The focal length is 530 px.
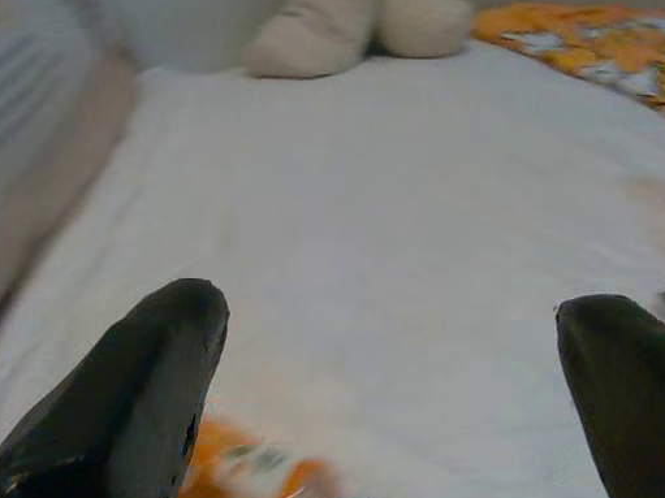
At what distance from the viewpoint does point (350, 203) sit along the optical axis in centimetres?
56.7

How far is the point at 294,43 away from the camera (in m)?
0.924

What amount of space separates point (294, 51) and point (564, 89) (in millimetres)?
452

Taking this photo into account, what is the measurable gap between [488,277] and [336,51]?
639 mm

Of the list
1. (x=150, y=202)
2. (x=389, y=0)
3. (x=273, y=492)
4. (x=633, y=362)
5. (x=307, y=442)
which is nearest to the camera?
(x=633, y=362)

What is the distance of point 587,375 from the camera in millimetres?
90

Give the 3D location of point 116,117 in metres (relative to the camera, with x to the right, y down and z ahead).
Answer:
(-0.329, -0.200, 0.816)

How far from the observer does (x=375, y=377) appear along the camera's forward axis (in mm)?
363

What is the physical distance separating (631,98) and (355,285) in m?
0.609

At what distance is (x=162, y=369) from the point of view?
71 millimetres

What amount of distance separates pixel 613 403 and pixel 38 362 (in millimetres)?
408

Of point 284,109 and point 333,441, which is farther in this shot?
point 284,109

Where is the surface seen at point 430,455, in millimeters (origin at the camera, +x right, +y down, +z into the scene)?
(58, 123, 309)

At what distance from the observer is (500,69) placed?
90.9 cm

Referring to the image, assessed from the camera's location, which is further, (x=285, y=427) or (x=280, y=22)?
(x=280, y=22)

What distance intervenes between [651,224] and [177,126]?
63.1 centimetres

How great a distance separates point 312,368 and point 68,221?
341 mm

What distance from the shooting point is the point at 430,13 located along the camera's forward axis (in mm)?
970

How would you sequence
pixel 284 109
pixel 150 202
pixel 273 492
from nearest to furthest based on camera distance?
pixel 273 492
pixel 150 202
pixel 284 109

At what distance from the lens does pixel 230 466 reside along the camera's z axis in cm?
26.4

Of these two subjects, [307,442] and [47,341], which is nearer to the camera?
[307,442]

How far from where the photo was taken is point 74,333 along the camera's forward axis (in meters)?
0.415

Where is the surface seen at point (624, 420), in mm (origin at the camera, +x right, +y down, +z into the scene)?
(44, 26, 78)
